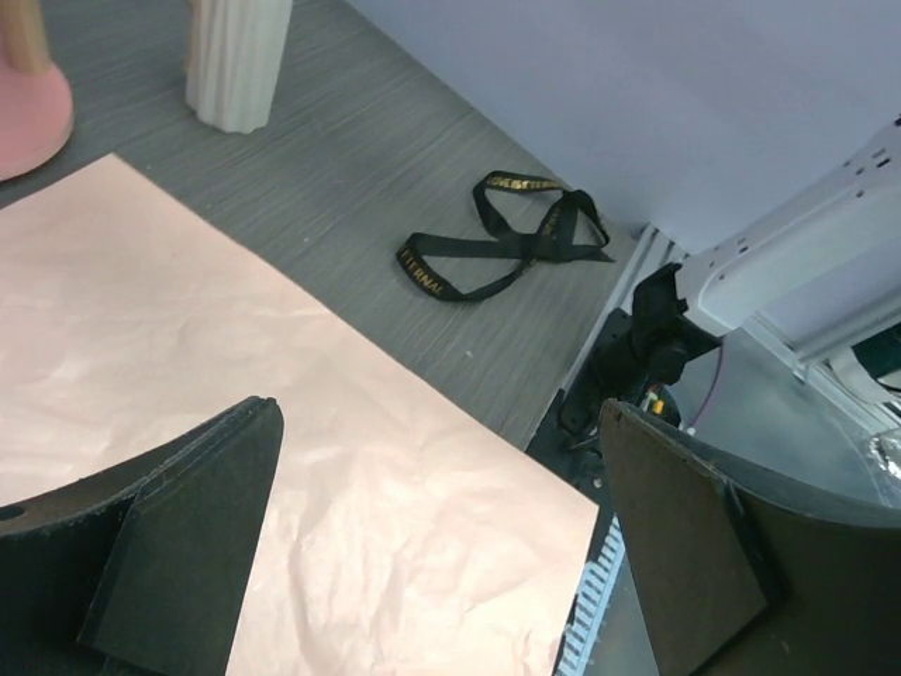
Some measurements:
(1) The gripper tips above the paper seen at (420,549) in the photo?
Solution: Yes.
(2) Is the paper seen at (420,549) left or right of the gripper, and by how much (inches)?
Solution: Left 0.8 inches.
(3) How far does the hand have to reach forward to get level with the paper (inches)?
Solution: 2.7 inches.
